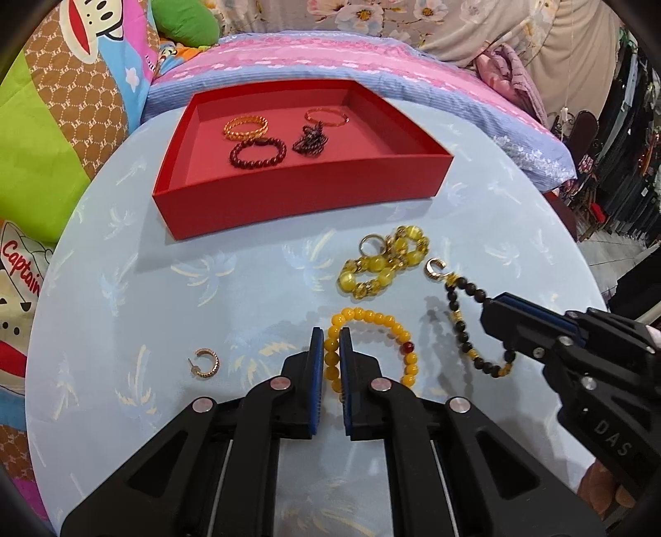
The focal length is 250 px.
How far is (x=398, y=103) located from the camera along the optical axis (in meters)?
0.389

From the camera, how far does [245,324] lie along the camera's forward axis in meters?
0.148

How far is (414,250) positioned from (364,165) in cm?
7.5

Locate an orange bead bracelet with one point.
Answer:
(386,320)

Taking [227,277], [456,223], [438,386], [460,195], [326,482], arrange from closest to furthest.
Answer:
[326,482]
[438,386]
[227,277]
[456,223]
[460,195]

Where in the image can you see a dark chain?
[310,141]

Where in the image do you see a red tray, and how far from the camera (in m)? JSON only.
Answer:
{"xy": [298, 188], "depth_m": 0.172}

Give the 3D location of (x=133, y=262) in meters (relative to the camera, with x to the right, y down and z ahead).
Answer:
(-0.159, -0.005, 0.160)

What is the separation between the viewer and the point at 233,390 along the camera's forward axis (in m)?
0.125

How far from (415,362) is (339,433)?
0.063 meters

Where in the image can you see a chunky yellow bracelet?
(382, 267)

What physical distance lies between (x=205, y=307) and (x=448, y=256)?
0.187 metres

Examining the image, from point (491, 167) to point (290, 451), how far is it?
40.2cm

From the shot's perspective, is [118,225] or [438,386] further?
[118,225]

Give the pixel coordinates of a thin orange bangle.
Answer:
(326,118)

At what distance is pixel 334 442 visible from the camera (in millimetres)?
115

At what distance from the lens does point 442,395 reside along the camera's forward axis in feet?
0.438

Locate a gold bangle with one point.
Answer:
(246, 126)

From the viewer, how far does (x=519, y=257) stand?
0.672 feet

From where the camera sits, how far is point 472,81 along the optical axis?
73.0 cm

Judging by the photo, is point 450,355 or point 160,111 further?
point 160,111

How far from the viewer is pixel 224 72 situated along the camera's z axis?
35.6cm

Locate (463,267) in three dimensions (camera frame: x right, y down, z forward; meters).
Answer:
(0.110, 0.000, 0.189)
